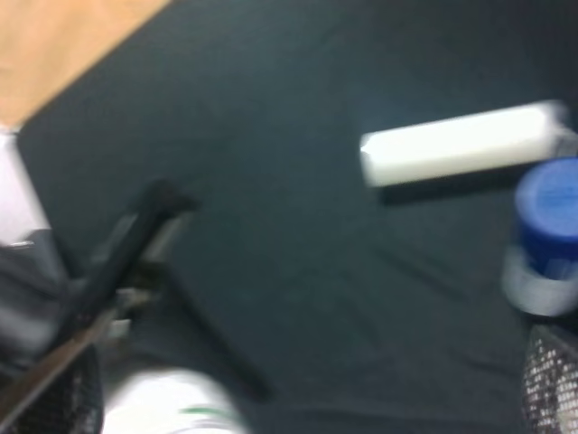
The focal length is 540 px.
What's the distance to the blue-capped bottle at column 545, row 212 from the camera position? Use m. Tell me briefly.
Around 0.280 m.
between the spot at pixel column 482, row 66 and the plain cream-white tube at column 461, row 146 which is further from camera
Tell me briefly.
Farther: the spot at pixel column 482, row 66
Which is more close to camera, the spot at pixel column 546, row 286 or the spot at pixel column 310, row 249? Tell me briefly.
Looks like the spot at pixel column 546, row 286.
